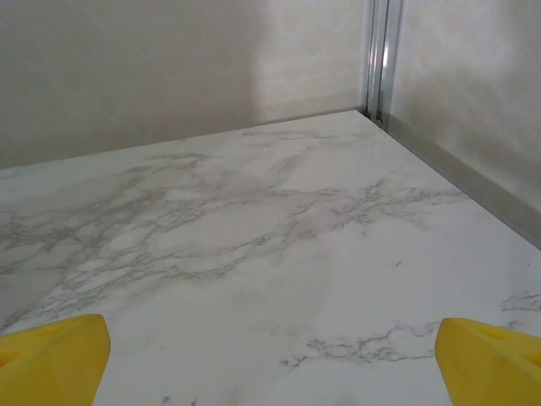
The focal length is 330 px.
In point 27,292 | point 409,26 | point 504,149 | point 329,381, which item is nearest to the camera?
point 329,381

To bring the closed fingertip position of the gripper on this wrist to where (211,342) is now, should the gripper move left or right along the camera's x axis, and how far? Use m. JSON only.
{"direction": "left", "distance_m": 0.036}

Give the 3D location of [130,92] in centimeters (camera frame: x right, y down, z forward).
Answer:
(-18.6, -15.1, 44.0)

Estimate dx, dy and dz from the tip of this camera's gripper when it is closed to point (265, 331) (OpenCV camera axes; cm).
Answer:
(-0.3, 4.1, 11.1)

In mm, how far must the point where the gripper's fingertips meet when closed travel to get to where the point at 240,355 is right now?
113

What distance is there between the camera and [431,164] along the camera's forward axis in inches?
17.12

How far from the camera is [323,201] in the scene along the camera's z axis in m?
0.310

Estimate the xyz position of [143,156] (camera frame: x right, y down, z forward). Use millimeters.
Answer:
(-160, -61, 417)

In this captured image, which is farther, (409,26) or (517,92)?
(409,26)

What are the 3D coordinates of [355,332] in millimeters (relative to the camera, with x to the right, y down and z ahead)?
(51, 76, 199)

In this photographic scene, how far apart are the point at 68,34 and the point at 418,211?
432 mm

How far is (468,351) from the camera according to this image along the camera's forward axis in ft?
0.261

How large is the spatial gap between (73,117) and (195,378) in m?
0.401

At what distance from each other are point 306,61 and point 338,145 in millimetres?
153

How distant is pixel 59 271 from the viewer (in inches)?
10.30

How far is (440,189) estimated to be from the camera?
1.023 ft

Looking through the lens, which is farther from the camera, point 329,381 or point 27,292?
point 27,292

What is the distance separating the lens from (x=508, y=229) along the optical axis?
0.855 feet

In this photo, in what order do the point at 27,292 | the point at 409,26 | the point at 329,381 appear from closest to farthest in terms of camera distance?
the point at 329,381, the point at 27,292, the point at 409,26

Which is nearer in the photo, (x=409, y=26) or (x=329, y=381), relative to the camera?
(x=329, y=381)

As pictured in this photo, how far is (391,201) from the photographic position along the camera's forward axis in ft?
0.993

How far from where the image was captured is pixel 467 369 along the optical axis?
0.263ft

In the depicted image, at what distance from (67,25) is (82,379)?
0.436 m

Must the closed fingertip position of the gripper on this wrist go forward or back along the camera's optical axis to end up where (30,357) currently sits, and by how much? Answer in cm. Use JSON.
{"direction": "back", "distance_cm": 2.6}

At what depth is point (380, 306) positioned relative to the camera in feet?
0.697

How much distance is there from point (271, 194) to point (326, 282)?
120mm

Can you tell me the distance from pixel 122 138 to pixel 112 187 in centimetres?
14.0
